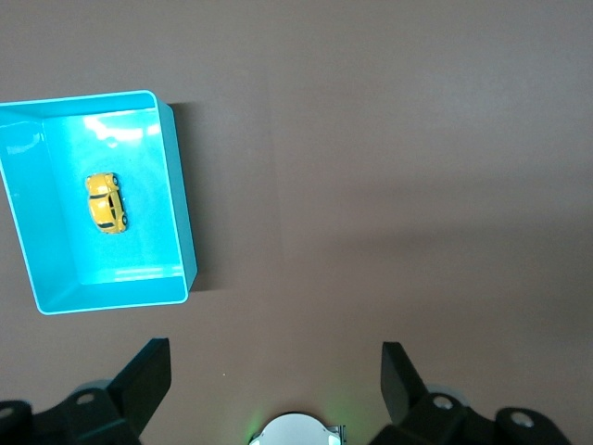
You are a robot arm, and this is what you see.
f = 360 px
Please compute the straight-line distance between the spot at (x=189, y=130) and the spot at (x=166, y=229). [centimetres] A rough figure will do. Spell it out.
Eighteen centimetres.
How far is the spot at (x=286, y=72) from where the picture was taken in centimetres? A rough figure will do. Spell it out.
Fifty-nine centimetres.
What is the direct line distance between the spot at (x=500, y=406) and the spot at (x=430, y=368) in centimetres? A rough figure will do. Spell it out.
Eighteen centimetres.
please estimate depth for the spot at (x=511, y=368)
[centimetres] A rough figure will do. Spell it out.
Seventy-two centimetres.
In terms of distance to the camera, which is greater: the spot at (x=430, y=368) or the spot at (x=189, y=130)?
The spot at (x=430, y=368).
